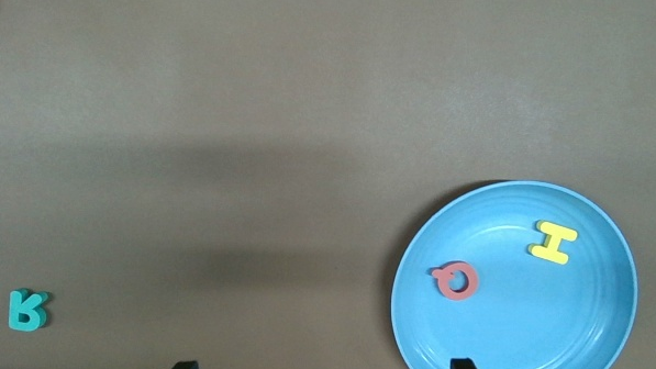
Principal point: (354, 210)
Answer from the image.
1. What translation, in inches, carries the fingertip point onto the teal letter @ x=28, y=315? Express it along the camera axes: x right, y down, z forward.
[-10.5, 1.2, 7.7]
